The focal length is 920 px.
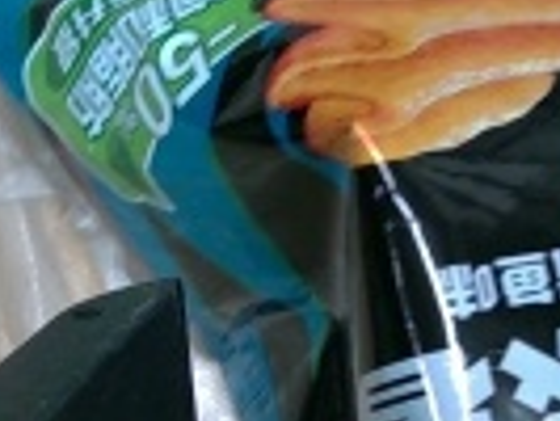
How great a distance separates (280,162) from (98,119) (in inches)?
1.64

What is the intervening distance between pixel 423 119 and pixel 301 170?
20 millimetres

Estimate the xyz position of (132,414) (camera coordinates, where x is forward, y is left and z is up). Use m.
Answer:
(0.086, 0.013, -0.018)

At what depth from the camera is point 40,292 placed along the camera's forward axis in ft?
0.68

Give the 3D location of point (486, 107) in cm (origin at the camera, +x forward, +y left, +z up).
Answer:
(11.5, -2.6, 1.3)

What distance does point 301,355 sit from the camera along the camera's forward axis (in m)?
0.17

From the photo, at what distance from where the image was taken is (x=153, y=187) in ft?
0.50

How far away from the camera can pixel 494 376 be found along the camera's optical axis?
10.2cm

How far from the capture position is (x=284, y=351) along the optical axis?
0.569 ft

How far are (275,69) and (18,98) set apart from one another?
0.06 metres

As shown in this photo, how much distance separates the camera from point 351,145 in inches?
4.49

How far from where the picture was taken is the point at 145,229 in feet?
0.55

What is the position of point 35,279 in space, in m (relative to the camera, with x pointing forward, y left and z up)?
(0.208, 0.049, -0.015)

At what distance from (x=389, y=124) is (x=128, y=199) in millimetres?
63

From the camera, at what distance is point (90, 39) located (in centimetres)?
15.5

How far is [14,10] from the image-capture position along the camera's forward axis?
0.555ft
